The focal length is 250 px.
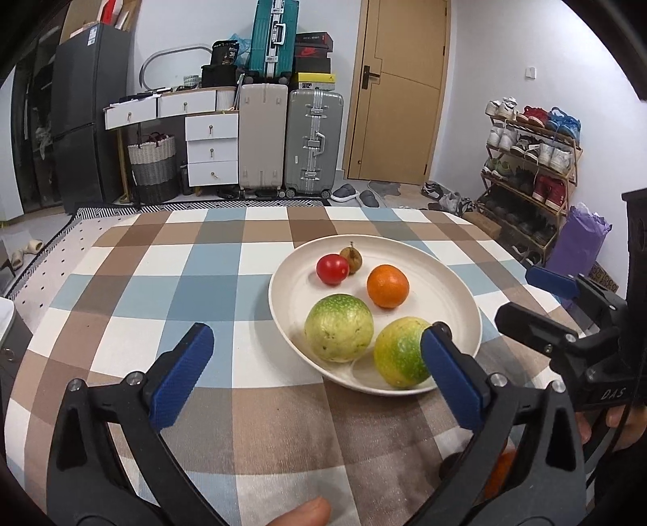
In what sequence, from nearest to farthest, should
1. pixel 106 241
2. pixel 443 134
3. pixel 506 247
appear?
pixel 106 241
pixel 506 247
pixel 443 134

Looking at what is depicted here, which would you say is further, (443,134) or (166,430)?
(443,134)

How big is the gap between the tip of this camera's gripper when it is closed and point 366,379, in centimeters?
7.2

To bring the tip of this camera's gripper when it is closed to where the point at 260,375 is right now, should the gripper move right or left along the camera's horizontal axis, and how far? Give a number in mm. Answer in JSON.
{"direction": "left", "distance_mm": 41}

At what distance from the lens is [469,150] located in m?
1.732

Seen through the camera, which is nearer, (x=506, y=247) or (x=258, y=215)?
(x=258, y=215)

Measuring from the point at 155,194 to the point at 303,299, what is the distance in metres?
1.657

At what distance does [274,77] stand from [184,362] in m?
1.634

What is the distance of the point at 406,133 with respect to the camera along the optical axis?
202.6 cm

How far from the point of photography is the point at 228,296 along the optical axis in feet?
0.745

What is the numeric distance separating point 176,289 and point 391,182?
7.729 ft

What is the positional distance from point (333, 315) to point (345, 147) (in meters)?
2.120

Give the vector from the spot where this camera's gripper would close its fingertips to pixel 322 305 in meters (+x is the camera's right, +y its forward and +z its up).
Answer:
(0.004, 0.034, 0.000)

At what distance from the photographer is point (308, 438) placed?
125 millimetres

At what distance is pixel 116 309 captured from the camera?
0.604ft

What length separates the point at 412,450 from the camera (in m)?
0.117

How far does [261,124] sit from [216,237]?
1.312 meters

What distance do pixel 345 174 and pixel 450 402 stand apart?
2.246 m

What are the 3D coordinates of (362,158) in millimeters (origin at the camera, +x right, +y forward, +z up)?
(414, 2110, 854)

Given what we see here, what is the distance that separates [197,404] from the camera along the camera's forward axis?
133 mm

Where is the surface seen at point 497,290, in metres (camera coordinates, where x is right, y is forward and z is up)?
(0.244, 0.268, -0.050)

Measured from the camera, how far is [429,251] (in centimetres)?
33.6

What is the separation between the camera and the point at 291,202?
1.576m

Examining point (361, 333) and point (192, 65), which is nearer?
point (361, 333)

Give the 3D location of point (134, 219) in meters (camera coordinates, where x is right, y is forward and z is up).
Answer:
(-0.309, 0.337, 0.058)

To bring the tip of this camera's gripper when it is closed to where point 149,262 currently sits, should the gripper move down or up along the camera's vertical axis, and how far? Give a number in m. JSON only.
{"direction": "up", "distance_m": 0.023}

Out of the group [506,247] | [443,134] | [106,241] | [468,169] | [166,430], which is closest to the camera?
[166,430]
